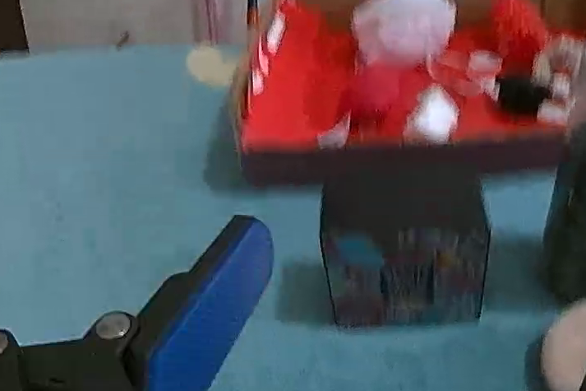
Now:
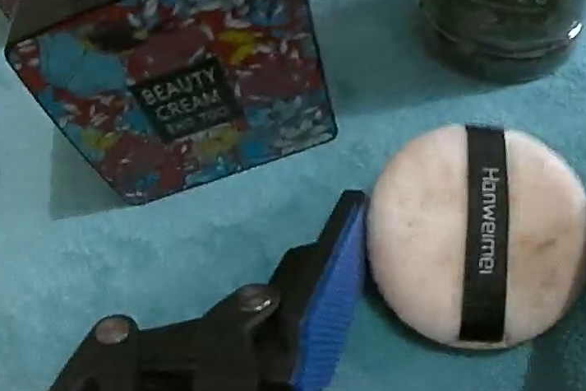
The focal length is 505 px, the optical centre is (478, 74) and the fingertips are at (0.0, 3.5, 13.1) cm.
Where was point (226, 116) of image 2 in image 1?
[423, 295]
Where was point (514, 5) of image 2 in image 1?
out of view
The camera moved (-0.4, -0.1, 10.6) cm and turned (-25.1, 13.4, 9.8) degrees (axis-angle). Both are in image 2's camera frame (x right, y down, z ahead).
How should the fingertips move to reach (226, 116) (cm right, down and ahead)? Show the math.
In image 1: (423, 295)
Lens distortion: too large to triangulate
Depth ≈ 11.1 cm
Right of the camera ≈ -6.1 cm
Down from the camera ≈ 1.0 cm
From the fingertips = (right, down, depth) − fingertips = (-6.1, 1.0, 11.1) − (0.0, 3.5, 13.1) = (-6.1, -2.5, -2.0) cm
Between the fingers? no
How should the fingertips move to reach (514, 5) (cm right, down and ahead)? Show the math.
In image 1: out of view, so can't triangulate
Depth ≈ 13.4 cm
Right of the camera = (x − centre x) × depth ÷ focal length = (514 − 478) × 13.4 ÷ 505 = 1.0 cm
Down from the camera = (y − centre y) × depth ÷ focal length = (5 − 74) × 13.4 ÷ 505 = -1.8 cm
From the fingertips = (right, down, depth) − fingertips = (1.0, -1.8, 13.4) − (0.0, 3.5, 13.1) = (1.0, -5.3, 0.3) cm
Between the fingers? no
